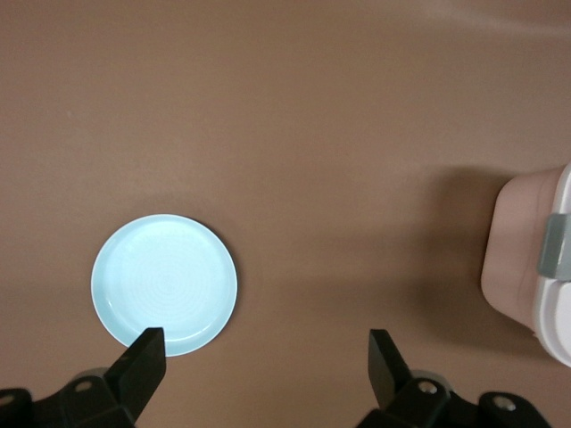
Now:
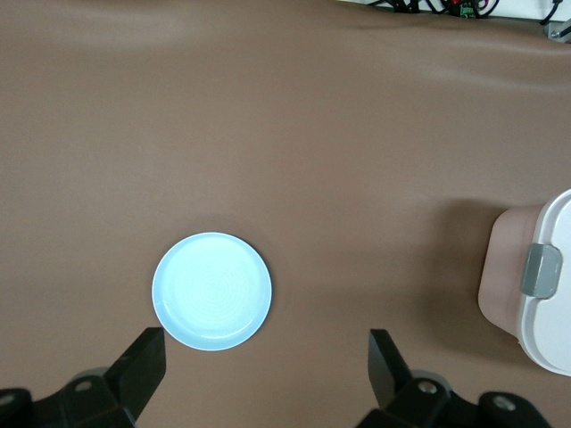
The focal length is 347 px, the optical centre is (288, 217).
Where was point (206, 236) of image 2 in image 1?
[156, 220]
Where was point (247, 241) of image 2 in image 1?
[206, 224]
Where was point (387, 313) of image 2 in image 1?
[376, 304]
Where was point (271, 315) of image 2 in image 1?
[238, 310]
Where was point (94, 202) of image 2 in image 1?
[15, 182]
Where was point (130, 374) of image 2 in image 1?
on the gripper
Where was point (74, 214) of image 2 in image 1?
out of view
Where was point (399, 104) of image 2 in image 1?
[384, 55]
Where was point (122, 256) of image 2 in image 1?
[55, 247]
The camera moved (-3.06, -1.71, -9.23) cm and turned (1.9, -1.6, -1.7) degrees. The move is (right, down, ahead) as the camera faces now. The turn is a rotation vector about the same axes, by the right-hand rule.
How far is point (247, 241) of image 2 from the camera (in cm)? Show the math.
Match in image 1: (206, 224)
Lens distortion: small
Without the rotation = (206, 224) rotated by (-1.9, 1.6, 1.7) degrees = (216, 233)
Parallax in x = 216 - 247 = -31 px
Pixels from centre = 216 - 288 = -72 px
Depth = (focal length * move right - pixels from centre * move ahead) / parallax = (347 * (-3.06) - (-72) * (-9.23)) / (-31) = (-1061.82 - 664.56) / (-31) = -1726.38 / (-31) = 55.7 cm
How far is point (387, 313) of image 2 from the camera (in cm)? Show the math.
Match in image 1: (376, 304)
Lens distortion: small
Without the rotation = (376, 304) rotated by (-1.9, 1.6, 1.7) degrees = (384, 320)
Parallax in y = 320 - 313 = 7 px, too small to triangulate
Depth by eye: about 56.7 cm
